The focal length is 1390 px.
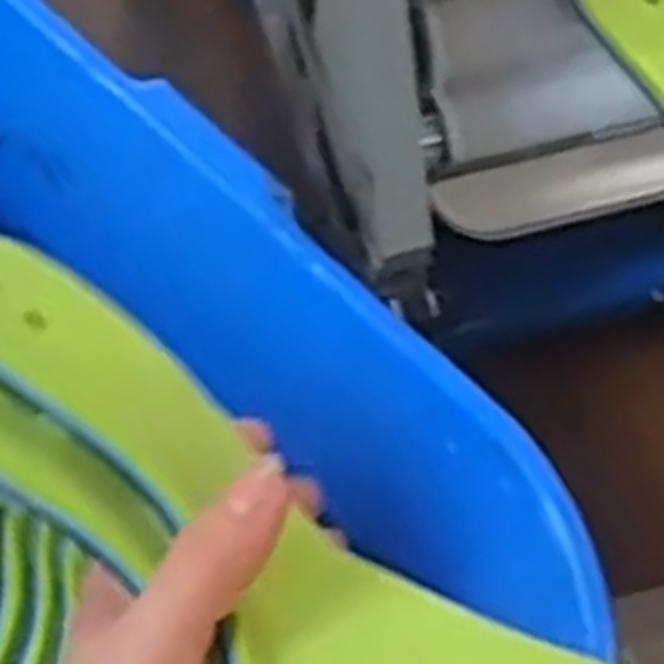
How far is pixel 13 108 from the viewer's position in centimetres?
57.9

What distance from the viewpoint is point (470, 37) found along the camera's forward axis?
575 mm

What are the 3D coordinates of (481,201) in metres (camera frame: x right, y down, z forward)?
(0.062, -0.055, 0.591)

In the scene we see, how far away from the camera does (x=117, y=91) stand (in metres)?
0.539

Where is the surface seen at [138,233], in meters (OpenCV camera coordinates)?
(-0.082, -0.042, 0.581)

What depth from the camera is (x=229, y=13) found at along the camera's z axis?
764mm

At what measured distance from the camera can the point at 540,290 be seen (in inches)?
24.40

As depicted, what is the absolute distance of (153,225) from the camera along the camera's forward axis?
1.879 ft

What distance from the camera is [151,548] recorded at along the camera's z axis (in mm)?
377

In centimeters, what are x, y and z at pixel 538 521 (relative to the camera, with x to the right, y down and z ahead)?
(7.2, 6.7, 51.1)

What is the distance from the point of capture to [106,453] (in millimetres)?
376

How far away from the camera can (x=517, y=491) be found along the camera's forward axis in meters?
0.513
